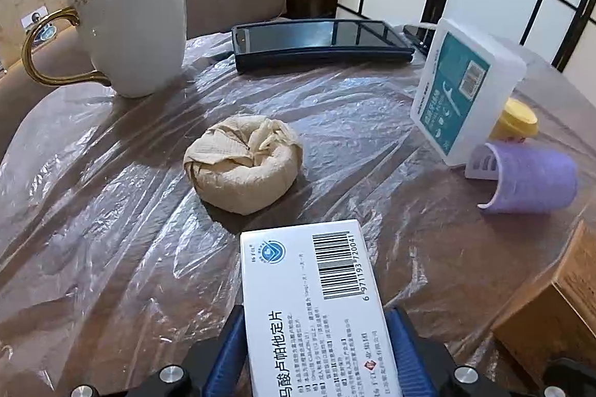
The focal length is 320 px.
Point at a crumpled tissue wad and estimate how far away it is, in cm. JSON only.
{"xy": [243, 169], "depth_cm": 13.6}
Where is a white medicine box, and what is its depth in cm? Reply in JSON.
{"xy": [320, 342], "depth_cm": 10.2}
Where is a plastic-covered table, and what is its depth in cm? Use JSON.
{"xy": [114, 239], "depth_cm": 13.7}
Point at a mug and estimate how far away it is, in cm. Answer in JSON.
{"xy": [130, 22], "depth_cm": 14.1}
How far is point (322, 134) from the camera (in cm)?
18.3
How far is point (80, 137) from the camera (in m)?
0.18
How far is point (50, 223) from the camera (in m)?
0.14
